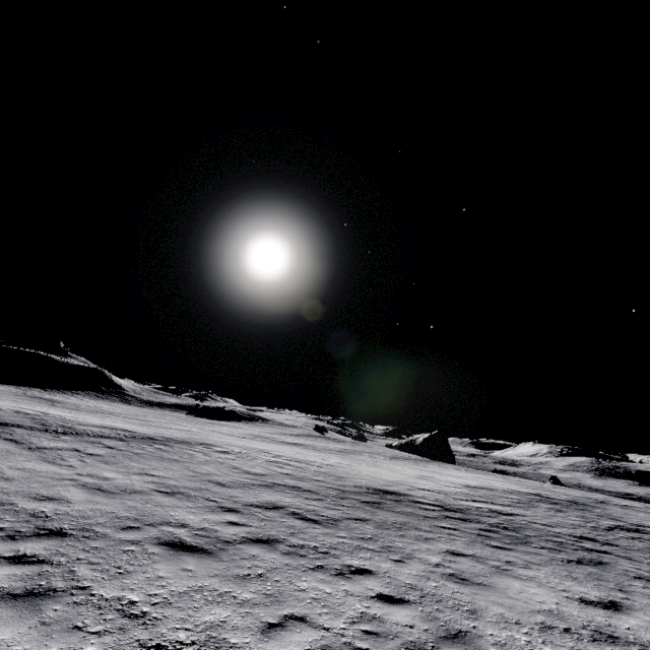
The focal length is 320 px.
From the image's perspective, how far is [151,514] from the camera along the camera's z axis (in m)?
7.68

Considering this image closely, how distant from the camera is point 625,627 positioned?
6.08 m

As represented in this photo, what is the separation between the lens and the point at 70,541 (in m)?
5.72

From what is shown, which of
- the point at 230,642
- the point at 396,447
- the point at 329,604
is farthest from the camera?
the point at 396,447

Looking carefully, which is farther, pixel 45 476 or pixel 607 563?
pixel 607 563

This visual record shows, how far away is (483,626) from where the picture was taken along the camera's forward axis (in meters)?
5.23

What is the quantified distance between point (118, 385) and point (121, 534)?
6948cm

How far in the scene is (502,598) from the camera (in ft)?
20.9

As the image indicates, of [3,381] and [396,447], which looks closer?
[3,381]

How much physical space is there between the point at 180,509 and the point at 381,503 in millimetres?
8210

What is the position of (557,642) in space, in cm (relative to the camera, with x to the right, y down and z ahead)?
(366, 500, 512)

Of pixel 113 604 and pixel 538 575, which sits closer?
pixel 113 604

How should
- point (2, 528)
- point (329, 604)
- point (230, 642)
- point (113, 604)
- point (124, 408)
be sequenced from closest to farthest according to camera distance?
point (230, 642) < point (113, 604) < point (329, 604) < point (2, 528) < point (124, 408)

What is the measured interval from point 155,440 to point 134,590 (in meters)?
17.3

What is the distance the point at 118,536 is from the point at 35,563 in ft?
4.91

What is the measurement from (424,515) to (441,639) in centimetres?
857

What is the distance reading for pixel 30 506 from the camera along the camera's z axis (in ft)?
22.7

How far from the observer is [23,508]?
677 cm

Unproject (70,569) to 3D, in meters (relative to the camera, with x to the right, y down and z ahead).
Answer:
(-3.82, 3.66, 4.88)

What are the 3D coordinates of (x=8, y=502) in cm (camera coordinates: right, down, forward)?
(-675, 378, 694)

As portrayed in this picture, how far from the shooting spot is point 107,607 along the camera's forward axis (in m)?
4.13

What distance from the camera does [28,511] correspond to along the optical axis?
6.66 meters

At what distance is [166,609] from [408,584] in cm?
441
